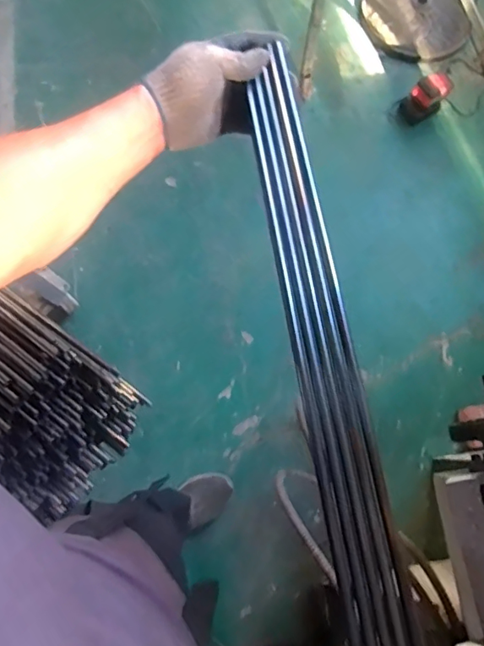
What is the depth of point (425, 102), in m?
1.629
